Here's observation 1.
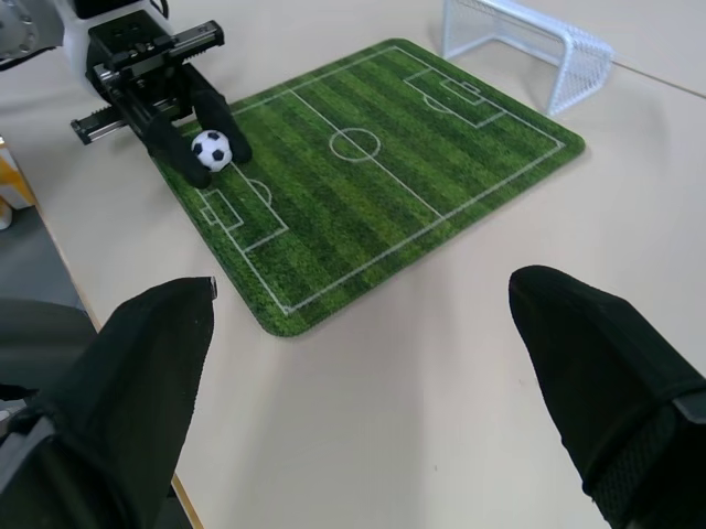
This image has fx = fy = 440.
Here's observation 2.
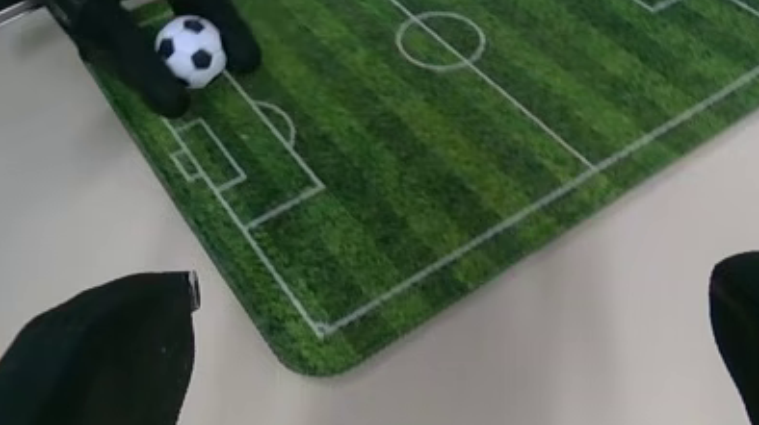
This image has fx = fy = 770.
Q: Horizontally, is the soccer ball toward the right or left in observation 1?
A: left
